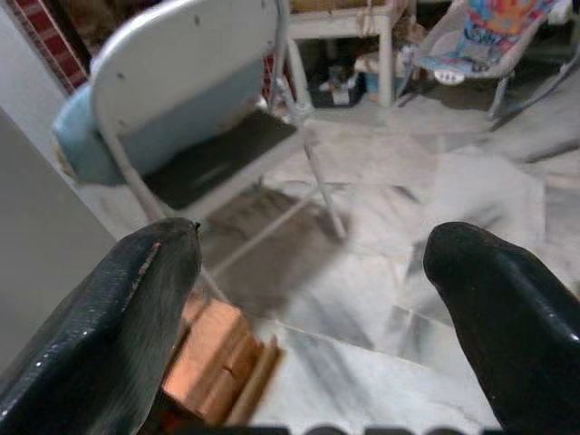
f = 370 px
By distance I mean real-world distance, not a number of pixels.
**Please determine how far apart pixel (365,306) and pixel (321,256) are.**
21.0 cm

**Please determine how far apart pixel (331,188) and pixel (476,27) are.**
90.6 cm

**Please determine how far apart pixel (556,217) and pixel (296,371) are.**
80.2 cm

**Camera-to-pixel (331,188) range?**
128.1 cm

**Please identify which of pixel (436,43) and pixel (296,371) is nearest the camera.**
pixel (296,371)

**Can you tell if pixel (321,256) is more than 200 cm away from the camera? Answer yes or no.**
no

